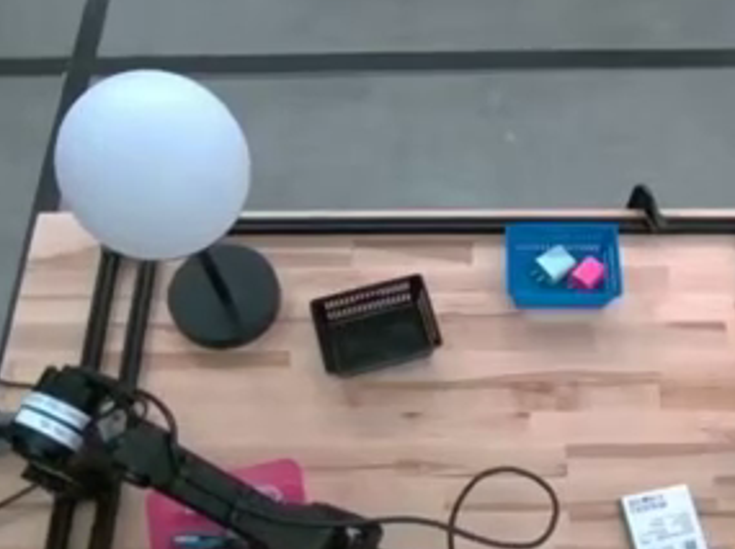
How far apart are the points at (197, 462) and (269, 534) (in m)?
0.094
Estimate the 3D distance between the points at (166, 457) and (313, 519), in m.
0.149
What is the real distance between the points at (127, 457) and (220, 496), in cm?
8.7
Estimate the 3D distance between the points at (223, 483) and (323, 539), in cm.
11.1
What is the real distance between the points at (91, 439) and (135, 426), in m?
0.272
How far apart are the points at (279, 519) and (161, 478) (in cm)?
11.6
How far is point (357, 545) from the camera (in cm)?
75.5
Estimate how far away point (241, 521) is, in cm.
71.4
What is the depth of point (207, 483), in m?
0.698
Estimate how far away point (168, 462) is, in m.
0.678
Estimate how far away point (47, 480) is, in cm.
89.9
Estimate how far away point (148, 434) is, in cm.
66.9
